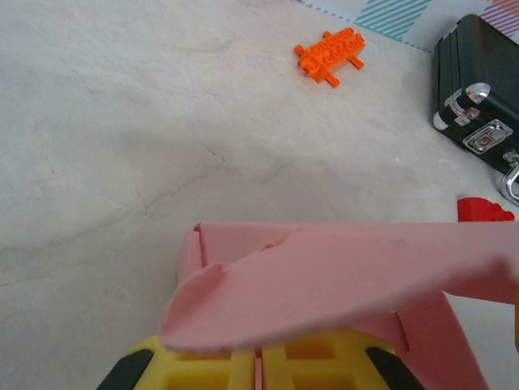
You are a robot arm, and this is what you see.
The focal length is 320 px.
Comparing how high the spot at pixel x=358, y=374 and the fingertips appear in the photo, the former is lower.
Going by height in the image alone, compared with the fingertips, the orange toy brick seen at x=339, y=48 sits higher.
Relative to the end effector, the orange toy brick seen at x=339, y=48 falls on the right.
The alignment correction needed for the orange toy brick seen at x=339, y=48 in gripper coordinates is 9 centimeters right and 7 centimeters up.
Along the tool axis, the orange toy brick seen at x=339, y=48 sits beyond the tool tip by 30 centimeters.
